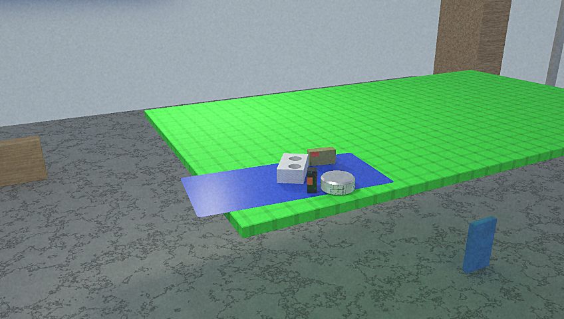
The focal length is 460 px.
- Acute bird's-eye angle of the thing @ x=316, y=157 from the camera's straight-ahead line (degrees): 76
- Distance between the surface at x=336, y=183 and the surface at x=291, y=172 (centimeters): 13
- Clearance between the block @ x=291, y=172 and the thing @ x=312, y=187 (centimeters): 3
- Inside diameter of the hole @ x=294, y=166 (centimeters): 3
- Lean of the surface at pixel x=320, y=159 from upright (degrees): 0
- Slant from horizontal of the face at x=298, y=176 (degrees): 90
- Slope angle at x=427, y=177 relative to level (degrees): 2
